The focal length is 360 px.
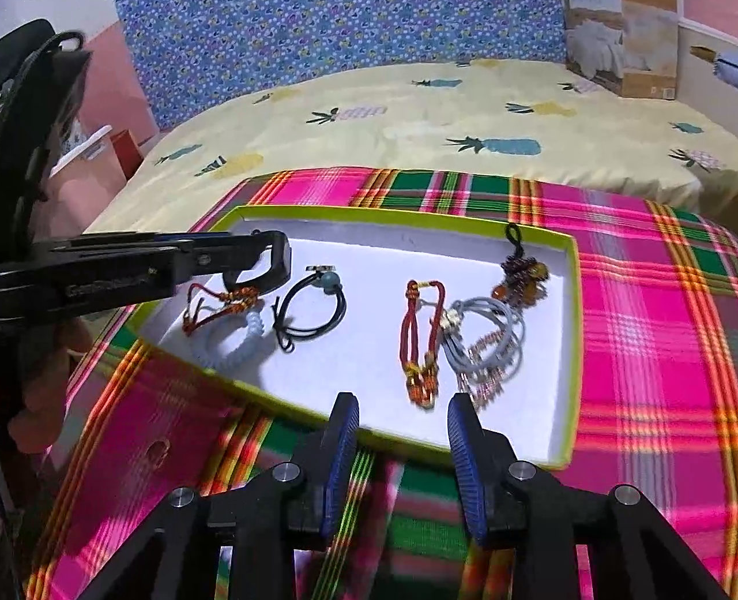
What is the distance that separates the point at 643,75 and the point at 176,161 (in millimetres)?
1508

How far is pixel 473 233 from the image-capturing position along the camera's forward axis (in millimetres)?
228

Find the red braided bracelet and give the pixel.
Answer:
[421,344]

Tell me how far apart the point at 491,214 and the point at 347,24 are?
47.09 inches

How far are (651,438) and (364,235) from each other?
235 millimetres

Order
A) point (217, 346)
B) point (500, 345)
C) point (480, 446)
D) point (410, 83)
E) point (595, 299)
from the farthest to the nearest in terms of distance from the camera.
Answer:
point (410, 83)
point (217, 346)
point (595, 299)
point (500, 345)
point (480, 446)

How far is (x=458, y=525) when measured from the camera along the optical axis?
0.128 metres

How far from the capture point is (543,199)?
0.281 meters

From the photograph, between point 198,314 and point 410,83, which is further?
point 410,83

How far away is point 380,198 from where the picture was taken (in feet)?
1.044

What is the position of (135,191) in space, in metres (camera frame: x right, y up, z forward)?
(-0.599, 0.279, 0.732)

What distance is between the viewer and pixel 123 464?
0.558 ft

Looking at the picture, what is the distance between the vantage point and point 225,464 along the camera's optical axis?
0.544 feet

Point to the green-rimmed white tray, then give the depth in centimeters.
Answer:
(573,332), 15.9 centimeters

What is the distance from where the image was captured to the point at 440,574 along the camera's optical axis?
11.4cm

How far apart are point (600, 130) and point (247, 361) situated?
0.798m

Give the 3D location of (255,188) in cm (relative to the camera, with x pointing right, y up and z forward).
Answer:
(-13.5, 13.1, 39.0)

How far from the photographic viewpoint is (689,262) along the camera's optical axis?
19.8 centimetres

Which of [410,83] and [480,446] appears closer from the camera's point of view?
[480,446]
